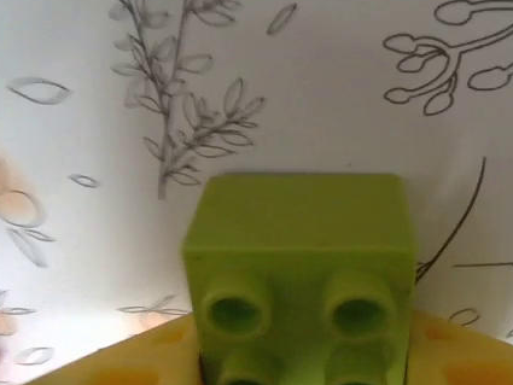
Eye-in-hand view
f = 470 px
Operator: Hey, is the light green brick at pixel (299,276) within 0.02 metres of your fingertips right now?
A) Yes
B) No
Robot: B
